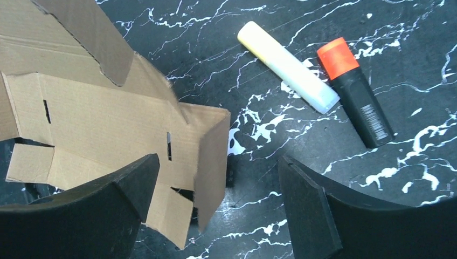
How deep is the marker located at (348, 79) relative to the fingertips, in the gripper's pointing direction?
0.088 metres
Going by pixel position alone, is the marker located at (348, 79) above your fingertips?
yes
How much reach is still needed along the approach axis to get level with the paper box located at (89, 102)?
0.090 metres
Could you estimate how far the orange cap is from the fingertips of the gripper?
0.154 metres
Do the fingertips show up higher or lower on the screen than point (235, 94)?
lower
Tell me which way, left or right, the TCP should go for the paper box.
left
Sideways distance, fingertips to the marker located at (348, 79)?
0.118 metres right
